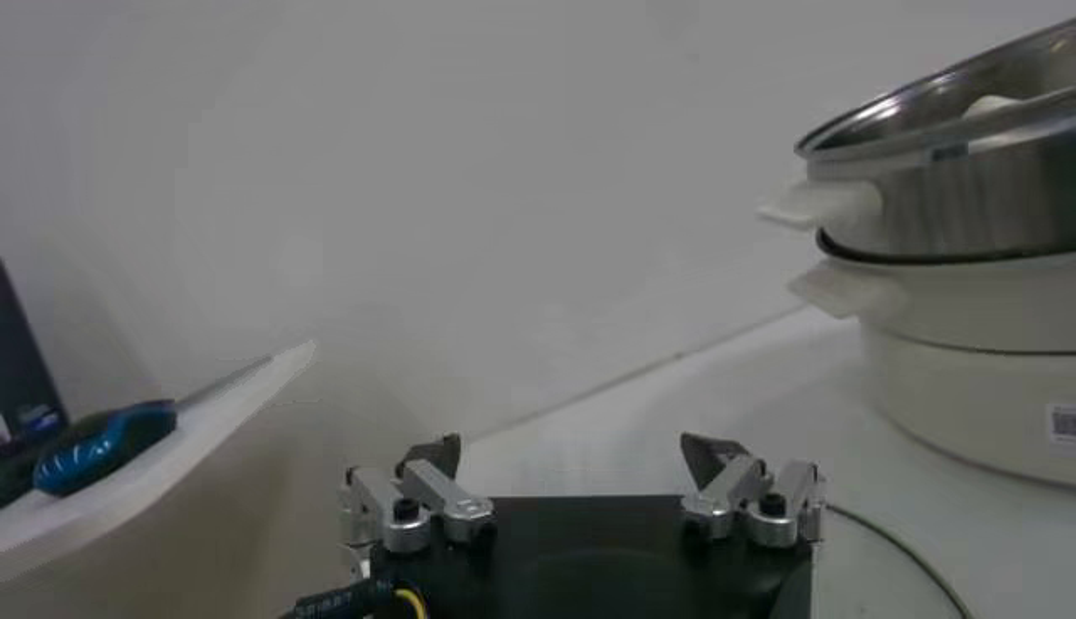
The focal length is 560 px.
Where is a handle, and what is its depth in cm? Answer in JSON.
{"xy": [816, 206], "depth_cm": 32.7}
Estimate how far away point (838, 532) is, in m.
0.339
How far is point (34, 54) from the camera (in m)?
0.611
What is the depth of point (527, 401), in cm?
71.0
